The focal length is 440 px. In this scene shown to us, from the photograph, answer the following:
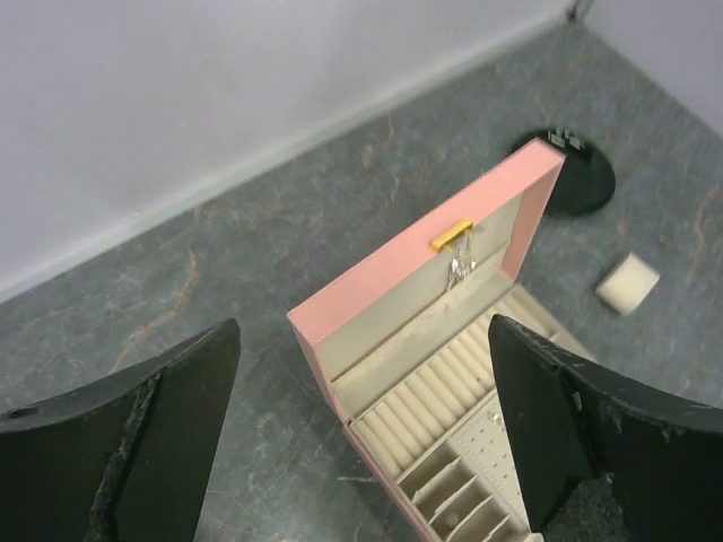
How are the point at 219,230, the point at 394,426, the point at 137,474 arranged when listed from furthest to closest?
the point at 219,230 > the point at 394,426 > the point at 137,474

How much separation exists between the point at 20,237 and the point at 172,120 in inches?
8.22

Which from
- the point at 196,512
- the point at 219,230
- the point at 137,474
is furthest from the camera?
the point at 219,230

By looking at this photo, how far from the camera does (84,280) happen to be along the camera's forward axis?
1.686ft

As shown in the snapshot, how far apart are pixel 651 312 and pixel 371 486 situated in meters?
0.402

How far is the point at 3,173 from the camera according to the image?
41.7 centimetres

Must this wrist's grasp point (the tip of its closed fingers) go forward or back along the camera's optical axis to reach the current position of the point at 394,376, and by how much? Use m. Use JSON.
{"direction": "forward", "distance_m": 0.262}

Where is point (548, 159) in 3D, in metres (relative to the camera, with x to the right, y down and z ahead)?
(0.132, -0.083, 0.322)

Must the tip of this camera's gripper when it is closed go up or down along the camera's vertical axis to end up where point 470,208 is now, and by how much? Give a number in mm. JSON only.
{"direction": "up", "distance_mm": 62}

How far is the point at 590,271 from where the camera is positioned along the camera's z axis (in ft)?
1.860

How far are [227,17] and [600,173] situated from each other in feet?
1.679

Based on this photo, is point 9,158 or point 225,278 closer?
point 9,158

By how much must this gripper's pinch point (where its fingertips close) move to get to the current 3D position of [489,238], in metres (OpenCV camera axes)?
(0.108, -0.048, 0.238)

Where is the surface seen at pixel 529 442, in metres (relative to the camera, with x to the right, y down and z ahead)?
(0.041, 0.043, 0.113)

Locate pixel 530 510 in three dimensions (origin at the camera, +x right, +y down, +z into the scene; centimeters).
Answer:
(4.2, 6.2, 11.3)

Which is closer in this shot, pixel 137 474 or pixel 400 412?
pixel 137 474

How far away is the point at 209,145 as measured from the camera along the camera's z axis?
54.0 centimetres

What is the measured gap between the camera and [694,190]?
635mm

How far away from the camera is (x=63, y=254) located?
1.712 ft

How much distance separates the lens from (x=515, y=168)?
1.042 feet

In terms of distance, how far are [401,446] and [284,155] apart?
408 mm

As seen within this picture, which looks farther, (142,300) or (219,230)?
(219,230)

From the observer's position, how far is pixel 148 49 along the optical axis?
411 millimetres

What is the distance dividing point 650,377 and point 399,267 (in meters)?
0.411

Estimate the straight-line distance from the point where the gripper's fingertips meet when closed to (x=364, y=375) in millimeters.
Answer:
243

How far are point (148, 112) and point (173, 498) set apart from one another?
0.462 m

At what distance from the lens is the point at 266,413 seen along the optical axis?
469 millimetres
